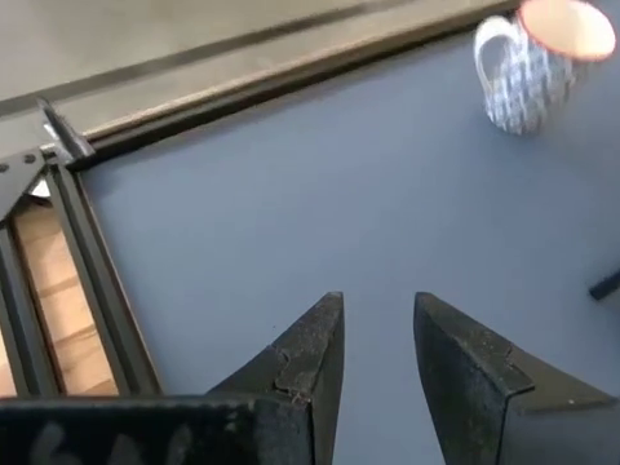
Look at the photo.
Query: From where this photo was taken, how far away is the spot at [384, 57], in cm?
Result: 45.6 cm
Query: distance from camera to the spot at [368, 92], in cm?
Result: 43.5 cm
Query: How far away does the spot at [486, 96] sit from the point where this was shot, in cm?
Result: 41.5 cm
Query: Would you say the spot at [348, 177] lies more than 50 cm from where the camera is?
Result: no
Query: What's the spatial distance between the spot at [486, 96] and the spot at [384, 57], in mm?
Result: 119 mm
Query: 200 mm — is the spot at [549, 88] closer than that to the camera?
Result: no
